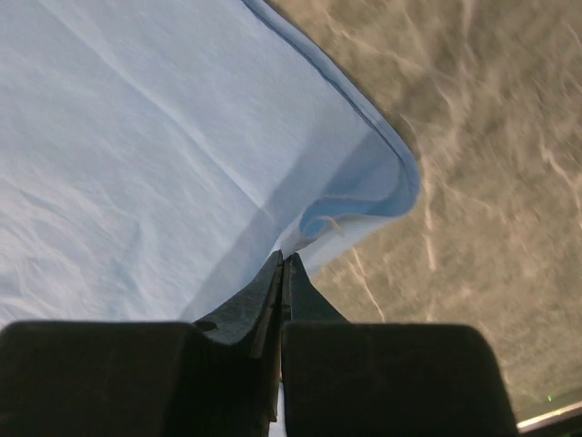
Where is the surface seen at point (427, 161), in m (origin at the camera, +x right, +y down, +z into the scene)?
(0.067, -0.028, 0.185)

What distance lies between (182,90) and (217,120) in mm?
24

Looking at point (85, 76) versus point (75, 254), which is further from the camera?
point (75, 254)

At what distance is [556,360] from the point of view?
0.23m

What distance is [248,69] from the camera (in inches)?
7.12

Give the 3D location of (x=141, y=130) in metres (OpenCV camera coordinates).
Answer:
(-0.093, -0.051, 0.212)

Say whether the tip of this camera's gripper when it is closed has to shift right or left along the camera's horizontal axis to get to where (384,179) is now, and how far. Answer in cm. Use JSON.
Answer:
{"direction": "right", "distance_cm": 5.2}

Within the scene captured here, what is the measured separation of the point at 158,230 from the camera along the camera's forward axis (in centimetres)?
24.9

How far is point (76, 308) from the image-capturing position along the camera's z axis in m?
0.32

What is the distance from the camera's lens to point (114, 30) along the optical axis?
18.6 cm

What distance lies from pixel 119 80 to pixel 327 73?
0.386 ft

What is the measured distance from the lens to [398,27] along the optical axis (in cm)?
15.8

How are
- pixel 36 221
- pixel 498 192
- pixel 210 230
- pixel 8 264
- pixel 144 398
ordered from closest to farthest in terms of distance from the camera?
pixel 144 398, pixel 498 192, pixel 210 230, pixel 36 221, pixel 8 264

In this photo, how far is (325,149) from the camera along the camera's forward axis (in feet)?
0.63

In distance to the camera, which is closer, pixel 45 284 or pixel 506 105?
pixel 506 105

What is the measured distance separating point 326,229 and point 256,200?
0.150 ft

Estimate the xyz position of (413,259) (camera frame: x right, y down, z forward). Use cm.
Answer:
(7.0, 2.6, 21.6)

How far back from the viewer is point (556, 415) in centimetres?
25.7

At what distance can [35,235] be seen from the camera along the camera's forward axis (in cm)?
28.0

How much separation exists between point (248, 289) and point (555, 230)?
0.17 m

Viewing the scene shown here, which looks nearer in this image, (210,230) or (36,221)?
(210,230)

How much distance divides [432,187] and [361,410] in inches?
7.00

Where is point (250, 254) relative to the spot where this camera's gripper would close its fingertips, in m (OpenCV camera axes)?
(-0.027, 0.007, 0.092)

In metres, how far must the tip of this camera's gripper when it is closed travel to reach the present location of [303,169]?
0.07

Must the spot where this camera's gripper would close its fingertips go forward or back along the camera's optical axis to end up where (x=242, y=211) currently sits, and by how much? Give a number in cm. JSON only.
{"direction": "forward", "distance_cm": 7.6}

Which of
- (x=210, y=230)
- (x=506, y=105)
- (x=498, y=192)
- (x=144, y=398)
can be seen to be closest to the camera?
(x=144, y=398)

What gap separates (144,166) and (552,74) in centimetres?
22.1
